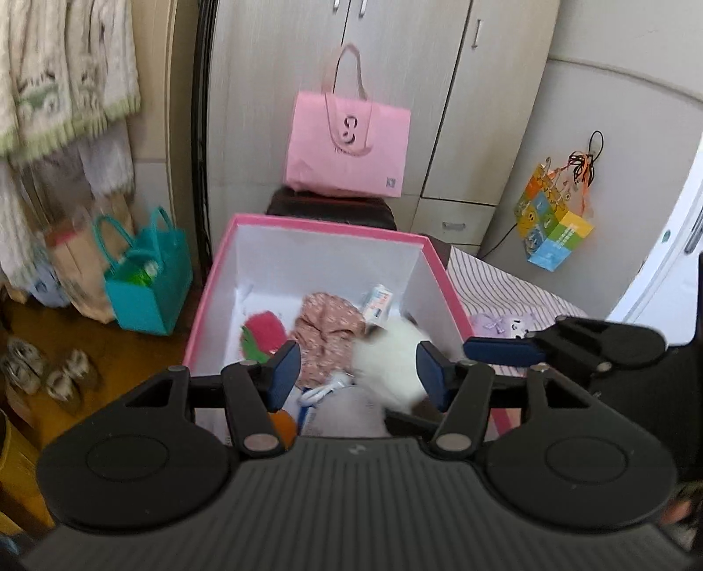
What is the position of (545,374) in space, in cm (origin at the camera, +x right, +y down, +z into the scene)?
(5.9, 3.2, 8.5)

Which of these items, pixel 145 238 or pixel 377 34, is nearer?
pixel 377 34

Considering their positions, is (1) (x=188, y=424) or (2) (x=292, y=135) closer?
(1) (x=188, y=424)

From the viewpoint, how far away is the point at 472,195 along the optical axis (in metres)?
1.137

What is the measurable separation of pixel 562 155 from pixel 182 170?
1.296 meters

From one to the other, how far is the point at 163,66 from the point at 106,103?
222 mm

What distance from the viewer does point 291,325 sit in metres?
0.349

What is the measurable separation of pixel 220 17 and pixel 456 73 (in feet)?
2.298

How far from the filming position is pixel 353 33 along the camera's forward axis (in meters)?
0.716

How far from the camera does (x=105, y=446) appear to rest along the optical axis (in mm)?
48

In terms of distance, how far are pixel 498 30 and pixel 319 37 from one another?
558 mm

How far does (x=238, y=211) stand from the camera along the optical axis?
0.995 metres

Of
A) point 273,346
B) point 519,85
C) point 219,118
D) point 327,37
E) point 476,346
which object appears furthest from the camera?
point 519,85

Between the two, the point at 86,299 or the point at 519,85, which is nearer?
the point at 86,299

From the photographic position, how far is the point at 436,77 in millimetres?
833

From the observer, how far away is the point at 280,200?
33.99 inches

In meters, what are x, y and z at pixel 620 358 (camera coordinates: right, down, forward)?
(0.136, 0.045, 0.123)

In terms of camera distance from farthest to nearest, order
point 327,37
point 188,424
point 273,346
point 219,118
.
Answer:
point 219,118, point 327,37, point 273,346, point 188,424

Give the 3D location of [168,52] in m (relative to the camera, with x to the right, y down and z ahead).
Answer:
(-0.565, -0.664, 0.704)

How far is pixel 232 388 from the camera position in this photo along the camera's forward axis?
86mm

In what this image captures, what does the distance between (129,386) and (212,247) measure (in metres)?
0.570

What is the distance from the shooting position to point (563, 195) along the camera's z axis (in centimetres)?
74.2

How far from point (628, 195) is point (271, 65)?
3.271ft
